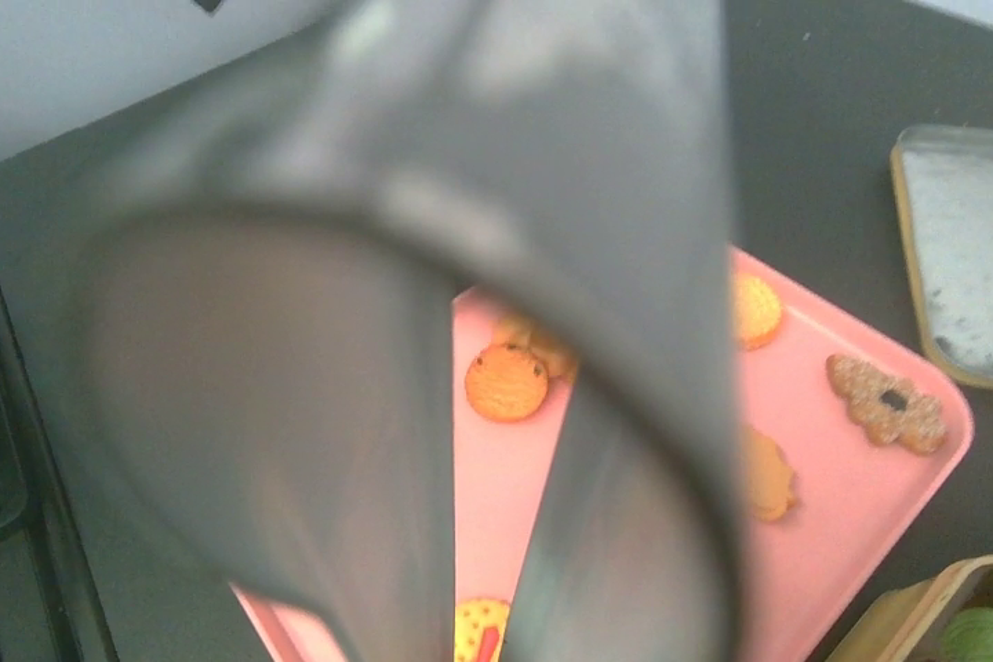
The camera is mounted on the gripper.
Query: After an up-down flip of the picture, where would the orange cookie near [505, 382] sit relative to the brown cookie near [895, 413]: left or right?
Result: left
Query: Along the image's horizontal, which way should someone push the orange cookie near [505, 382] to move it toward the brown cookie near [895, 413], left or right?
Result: right
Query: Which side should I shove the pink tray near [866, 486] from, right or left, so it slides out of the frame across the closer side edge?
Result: left
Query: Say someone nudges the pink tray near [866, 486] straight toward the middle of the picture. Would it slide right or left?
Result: left
